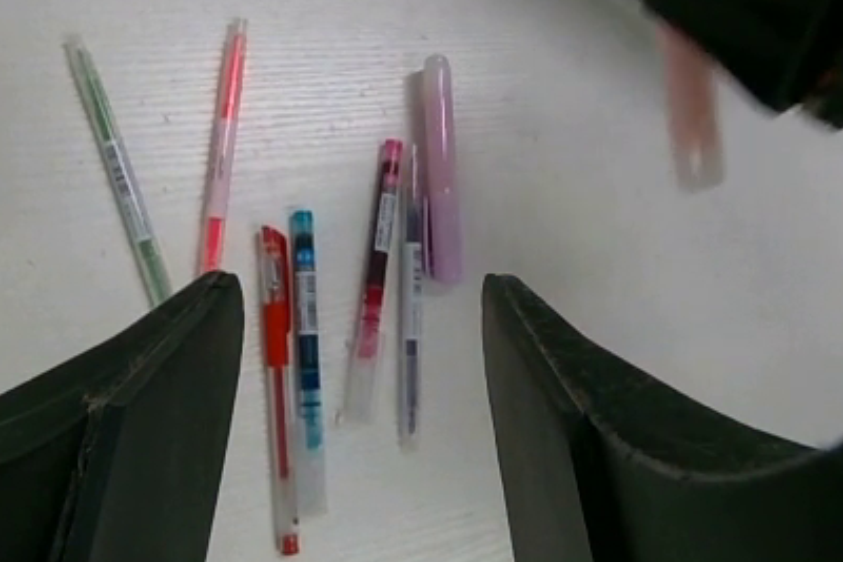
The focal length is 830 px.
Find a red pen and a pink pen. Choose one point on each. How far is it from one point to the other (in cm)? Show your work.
Red pen: at (270, 241), depth ≈ 38.8 cm
Pink pen: at (359, 403), depth ≈ 39.5 cm
Gap in the image plane ≈ 8.8 cm
Depth gap = 39.5 - 38.8 = 0.7 cm
Total distance = √(gap in the image plane² + depth gap²) = √(8.8² + 0.7²) = 8.8 cm
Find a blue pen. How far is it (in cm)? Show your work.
Position in the image: (312, 502)
Edges: (305, 211), (312, 514)
Size in pixels = √((312 - 305)² + (514 - 211)²) = 303 px
Physical size ≈ 14.0 cm
Distance from the camera = focal length × physical size / size in pixels = 830 × 14.0 / 303 = 38.3 cm
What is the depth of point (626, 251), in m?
0.467
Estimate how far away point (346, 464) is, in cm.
38.8
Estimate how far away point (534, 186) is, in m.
0.453
